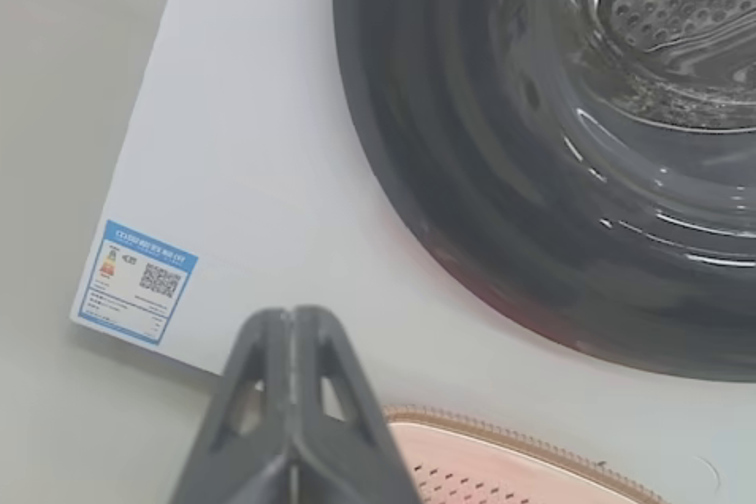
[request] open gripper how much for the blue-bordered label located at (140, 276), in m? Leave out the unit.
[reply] 0.065
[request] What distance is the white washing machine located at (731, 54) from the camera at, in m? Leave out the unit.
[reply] 0.423
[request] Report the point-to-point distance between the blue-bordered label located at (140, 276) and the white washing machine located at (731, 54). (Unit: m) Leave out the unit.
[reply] 0.399
